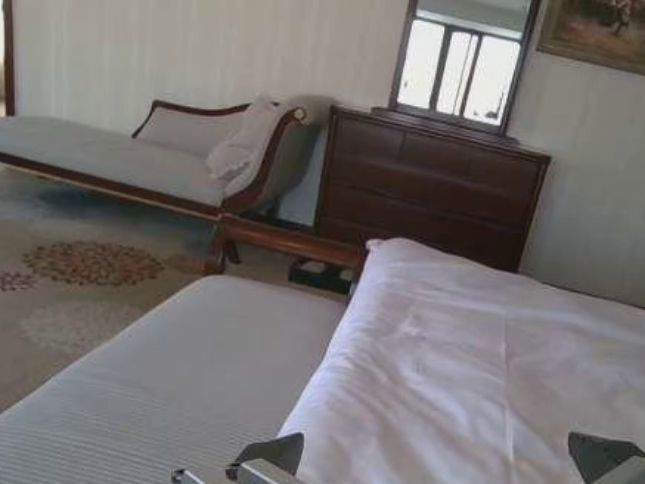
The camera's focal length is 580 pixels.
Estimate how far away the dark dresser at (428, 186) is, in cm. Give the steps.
True span ~ 114.3 cm
Endpoints: (323, 168), (535, 206)
Span in the image = sqrt((535 - 323)**2 + (206 - 168)**2) = 215 px
Distance from the camera = focal length * true span / span in the image = 580 * 114.3 / 215 = 308.3 cm
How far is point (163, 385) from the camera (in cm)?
108.7
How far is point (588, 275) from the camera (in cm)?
362.5
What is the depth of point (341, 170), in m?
3.101
